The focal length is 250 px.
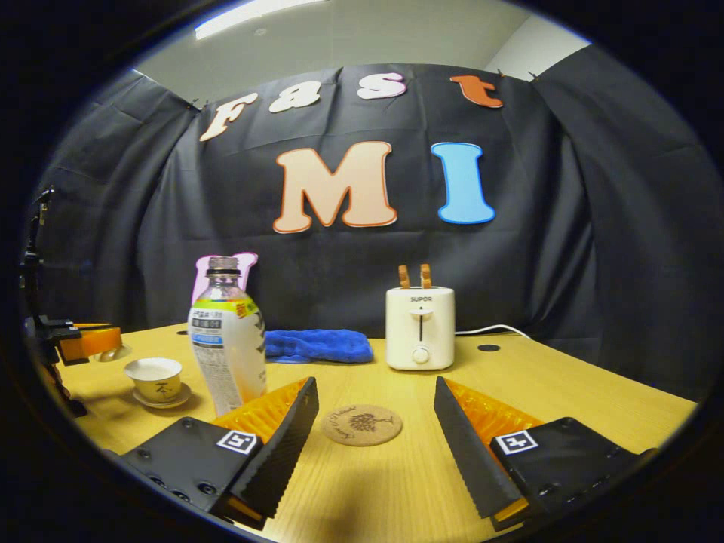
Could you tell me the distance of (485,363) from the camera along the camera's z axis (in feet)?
1.38

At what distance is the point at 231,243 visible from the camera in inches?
35.07

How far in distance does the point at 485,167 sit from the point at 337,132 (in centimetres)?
60.9

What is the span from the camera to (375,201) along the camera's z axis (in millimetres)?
814

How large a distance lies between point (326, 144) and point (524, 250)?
895mm

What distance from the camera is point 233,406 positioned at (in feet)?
0.51

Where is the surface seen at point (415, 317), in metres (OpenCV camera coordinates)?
(0.094, 0.091, 0.411)

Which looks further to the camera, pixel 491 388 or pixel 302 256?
pixel 302 256

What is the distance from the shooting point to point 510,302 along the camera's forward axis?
2.539 feet

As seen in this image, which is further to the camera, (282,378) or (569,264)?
(569,264)

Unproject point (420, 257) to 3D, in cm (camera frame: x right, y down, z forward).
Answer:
(20.0, -5.5, 81.6)

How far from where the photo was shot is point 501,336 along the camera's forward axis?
2.059ft

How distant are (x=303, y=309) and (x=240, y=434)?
808 millimetres

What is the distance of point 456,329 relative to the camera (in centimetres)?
78.3

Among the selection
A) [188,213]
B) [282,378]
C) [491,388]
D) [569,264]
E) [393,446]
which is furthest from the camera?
[188,213]

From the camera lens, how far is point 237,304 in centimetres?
17.0

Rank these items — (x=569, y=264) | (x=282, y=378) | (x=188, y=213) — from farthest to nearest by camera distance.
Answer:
(x=188, y=213), (x=569, y=264), (x=282, y=378)

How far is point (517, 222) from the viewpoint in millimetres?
772

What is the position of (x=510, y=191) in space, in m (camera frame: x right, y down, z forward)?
(0.575, -0.363, 0.782)

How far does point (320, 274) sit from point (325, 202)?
0.29 meters

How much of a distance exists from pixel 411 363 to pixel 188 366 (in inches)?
18.02

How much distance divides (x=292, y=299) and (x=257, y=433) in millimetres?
808
